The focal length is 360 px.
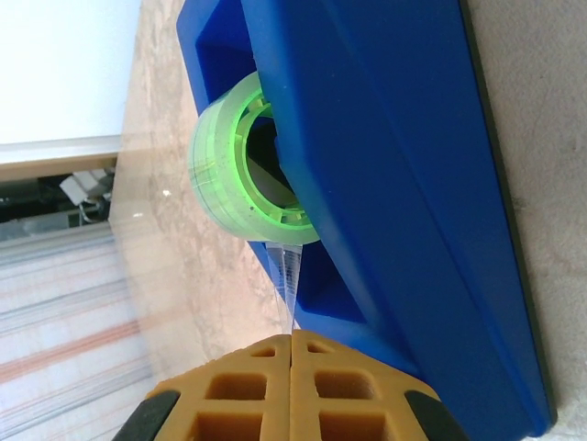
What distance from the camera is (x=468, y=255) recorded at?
0.298ft

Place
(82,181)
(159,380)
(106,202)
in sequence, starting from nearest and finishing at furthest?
(159,380) → (82,181) → (106,202)

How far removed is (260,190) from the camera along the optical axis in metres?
0.082

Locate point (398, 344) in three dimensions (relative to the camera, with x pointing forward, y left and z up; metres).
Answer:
(0.084, -0.025, -0.029)

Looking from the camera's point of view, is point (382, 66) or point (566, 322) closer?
point (382, 66)

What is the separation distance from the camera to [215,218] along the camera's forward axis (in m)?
0.088

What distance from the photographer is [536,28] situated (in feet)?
0.305

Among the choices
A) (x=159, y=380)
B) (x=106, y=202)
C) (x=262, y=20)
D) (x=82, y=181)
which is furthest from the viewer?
(x=106, y=202)

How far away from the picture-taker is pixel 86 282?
84.7cm

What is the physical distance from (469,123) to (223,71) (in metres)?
0.071

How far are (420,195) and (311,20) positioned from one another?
4.5cm

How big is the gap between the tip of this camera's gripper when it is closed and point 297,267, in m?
0.021

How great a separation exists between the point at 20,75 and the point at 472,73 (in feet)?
1.785

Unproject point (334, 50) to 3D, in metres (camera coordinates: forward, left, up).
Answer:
(0.076, -0.009, 0.035)

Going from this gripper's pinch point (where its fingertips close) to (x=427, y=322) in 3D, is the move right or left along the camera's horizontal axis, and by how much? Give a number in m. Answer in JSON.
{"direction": "right", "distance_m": 0.032}

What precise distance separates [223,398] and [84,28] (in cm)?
48.4

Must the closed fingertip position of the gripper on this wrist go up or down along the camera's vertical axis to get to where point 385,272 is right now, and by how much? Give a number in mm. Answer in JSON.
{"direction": "up", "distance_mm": 22}

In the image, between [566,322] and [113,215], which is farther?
[113,215]

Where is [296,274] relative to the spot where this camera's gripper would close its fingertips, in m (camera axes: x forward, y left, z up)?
(0.008, -0.001, 0.018)

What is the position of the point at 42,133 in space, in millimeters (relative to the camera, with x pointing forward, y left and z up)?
(583, 405, 137)

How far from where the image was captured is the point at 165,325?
575mm

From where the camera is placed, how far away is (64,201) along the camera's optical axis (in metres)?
3.418

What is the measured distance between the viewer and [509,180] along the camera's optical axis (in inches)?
4.16

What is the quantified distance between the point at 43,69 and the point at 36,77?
0.020 meters

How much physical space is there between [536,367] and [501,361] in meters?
0.015

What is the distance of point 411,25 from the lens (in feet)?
0.286
